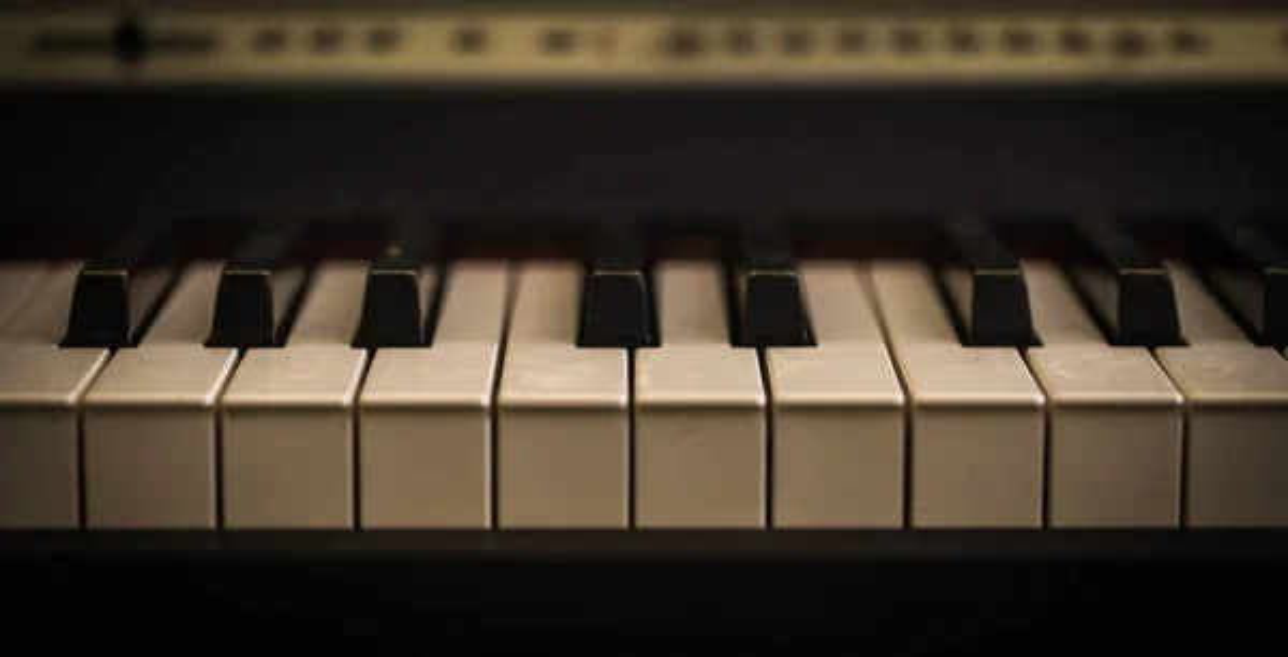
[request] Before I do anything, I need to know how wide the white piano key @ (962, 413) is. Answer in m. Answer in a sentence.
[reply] From the image, the width of the white piano key @ (962, 413) is estimated at 0.024 meters.
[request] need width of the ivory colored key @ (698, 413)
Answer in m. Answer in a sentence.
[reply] The real width of the ivory colored key @ (698, 413) is roughly 0.022 meters.
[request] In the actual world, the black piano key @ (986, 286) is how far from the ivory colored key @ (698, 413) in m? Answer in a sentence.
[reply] distance from the black piano key @ (986, 286) to the ivory colored key @ (698, 413) is roughly 0.068 meters
